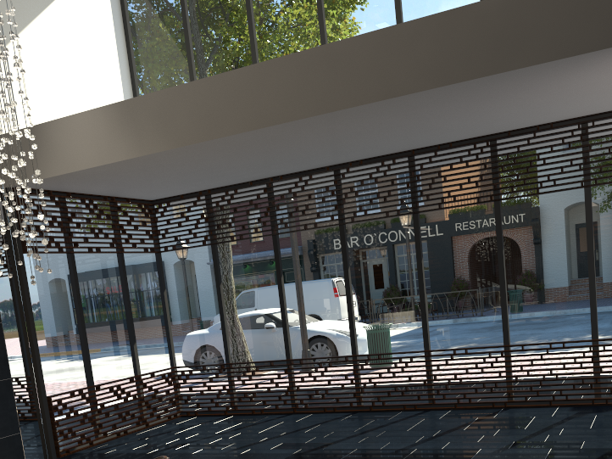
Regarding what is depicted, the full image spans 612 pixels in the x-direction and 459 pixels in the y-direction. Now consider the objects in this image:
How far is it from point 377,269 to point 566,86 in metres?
2.93

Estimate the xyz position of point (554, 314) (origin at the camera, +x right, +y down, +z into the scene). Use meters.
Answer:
(2.53, 0.85, 7.45)

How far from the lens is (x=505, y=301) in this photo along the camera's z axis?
25.1ft

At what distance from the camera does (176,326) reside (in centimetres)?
949

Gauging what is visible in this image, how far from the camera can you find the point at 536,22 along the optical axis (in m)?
5.40

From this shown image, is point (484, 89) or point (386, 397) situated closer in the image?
point (484, 89)

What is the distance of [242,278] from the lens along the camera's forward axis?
9.08 metres

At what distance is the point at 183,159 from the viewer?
284 inches

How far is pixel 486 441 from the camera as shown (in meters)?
6.11

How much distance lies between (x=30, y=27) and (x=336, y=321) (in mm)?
4496

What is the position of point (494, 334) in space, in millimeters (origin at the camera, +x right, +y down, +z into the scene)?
(1998, 1096, 7701)

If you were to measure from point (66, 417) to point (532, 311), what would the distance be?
16.5 ft

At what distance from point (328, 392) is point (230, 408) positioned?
1.42m

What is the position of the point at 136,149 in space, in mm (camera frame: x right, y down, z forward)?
(-1513, -682, 6885)

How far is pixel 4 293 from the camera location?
24.1 ft

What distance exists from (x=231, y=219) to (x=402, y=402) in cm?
300

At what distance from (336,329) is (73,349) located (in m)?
2.98

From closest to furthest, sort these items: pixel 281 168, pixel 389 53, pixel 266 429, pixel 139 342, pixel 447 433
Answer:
pixel 389 53 → pixel 447 433 → pixel 266 429 → pixel 281 168 → pixel 139 342

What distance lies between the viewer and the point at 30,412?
731 cm

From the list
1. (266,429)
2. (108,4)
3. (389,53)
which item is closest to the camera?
(389,53)

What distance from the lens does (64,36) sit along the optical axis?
8851mm

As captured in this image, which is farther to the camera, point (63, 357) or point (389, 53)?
point (63, 357)

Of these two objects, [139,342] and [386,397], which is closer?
[386,397]
